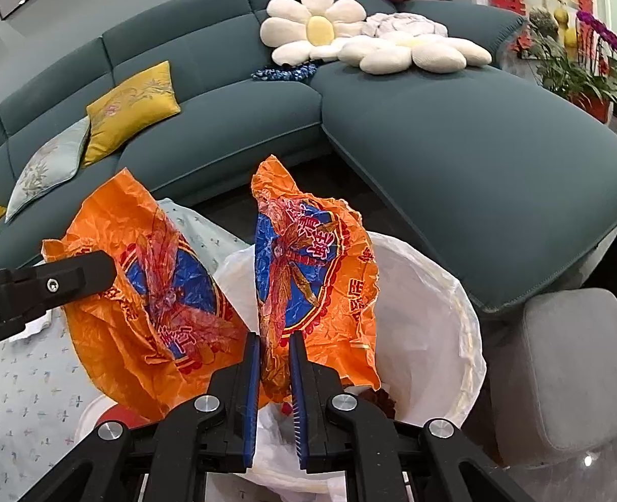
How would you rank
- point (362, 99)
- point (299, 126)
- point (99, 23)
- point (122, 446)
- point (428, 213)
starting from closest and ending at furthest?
point (122, 446), point (428, 213), point (362, 99), point (299, 126), point (99, 23)

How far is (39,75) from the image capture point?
0.943m

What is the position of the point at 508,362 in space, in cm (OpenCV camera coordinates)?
(34.5, 18.1, 42.9)

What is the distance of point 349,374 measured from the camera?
13.1 centimetres

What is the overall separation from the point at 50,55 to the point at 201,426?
6.217ft

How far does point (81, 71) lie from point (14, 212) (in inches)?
29.47

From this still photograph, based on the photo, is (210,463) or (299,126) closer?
(210,463)

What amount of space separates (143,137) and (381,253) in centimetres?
94.6

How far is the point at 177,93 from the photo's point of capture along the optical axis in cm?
114.3

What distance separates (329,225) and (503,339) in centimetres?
49.5

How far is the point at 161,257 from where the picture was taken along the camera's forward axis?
0.502 feet

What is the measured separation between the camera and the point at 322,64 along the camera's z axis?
1093 millimetres

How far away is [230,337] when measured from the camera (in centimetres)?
15.9

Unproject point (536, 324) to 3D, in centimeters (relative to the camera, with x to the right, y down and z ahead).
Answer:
(36.9, 10.9, 39.7)

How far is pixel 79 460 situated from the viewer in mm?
45

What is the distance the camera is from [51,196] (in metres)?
0.840

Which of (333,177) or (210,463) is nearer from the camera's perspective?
(210,463)

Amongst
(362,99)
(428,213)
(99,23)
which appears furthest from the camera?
(99,23)

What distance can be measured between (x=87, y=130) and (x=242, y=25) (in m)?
0.832

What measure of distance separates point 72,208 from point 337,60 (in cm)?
110.6

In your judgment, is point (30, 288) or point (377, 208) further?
point (377, 208)

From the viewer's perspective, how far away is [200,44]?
3.684 ft

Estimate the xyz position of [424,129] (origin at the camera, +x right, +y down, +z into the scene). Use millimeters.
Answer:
(237, -244, 570)
